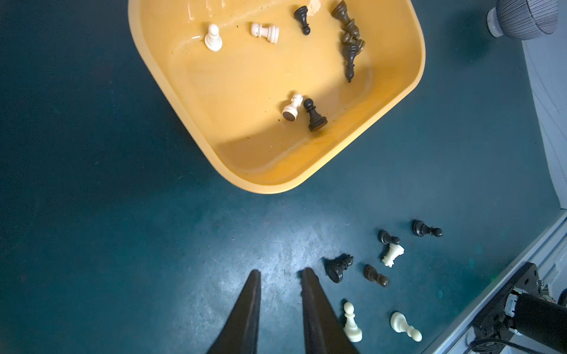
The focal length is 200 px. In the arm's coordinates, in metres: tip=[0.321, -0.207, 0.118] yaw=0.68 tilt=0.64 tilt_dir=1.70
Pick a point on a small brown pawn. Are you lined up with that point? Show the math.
Small brown pawn: pixel (373, 275)
Going straight down, the gripper lands at: (241, 235)
Error right in the picture ≈ 0.156 m
Error up in the picture ≈ -0.057 m
Picture right, in the arm's axes = (cos(yaw), sin(yaw)) = (cos(0.68), sin(0.68)) = (0.778, 0.629)
Picture up, in the arm's axes = (-sin(yaw), cos(yaw)) = (-0.629, 0.778)
Move = error right × picture right + error up × picture up = 0.156 × (0.778, 0.629) + (-0.057) × (-0.629, 0.778) = (0.157, 0.054) m
New position = tip + move = (0.321, -0.207) + (0.157, 0.054) = (0.478, -0.153) m
Length of the move = √(0.157² + 0.054²) = 0.166 m
Lined up (within 0.02 m)? 0.166 ≥ 0.02, so no
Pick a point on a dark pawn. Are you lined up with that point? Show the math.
Dark pawn: pixel (317, 121)
Going straight down, the gripper lands at: (241, 235)
Error right in the picture ≈ 0.074 m
Error up in the picture ≈ 0.107 m
Picture right, in the arm's axes = (cos(yaw), sin(yaw)) = (cos(0.68), sin(0.68)) = (0.778, 0.629)
Picture up, in the arm's axes = (-sin(yaw), cos(yaw)) = (-0.629, 0.778)
Move = error right × picture right + error up × picture up = 0.074 × (0.778, 0.629) + 0.107 × (-0.629, 0.778) = (-0.010, 0.130) m
New position = tip + move = (0.321, -0.207) + (-0.010, 0.130) = (0.311, -0.077) m
Length of the move = √((-0.010)² + 0.130²) = 0.130 m
Lined up (within 0.02 m)? 0.130 ≥ 0.02, so no
